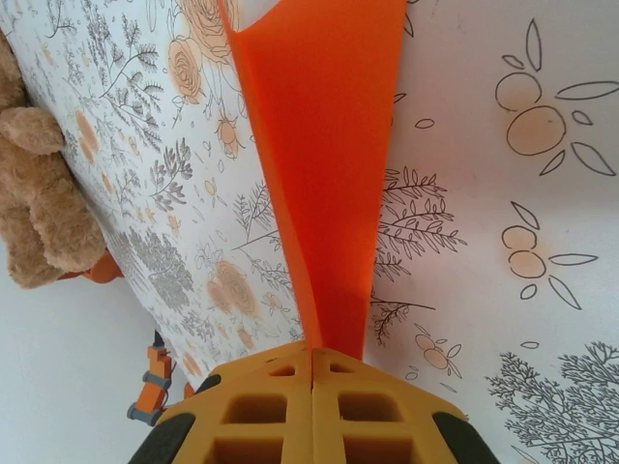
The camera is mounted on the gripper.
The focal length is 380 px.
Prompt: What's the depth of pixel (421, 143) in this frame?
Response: Roughly 0.110 meters.

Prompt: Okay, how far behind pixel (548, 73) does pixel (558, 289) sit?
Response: Roughly 0.020 meters.

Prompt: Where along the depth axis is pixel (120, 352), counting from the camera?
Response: Roughly 0.588 meters.

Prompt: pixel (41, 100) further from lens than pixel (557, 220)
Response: Yes.

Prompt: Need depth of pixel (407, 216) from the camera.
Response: Roughly 0.127 meters.

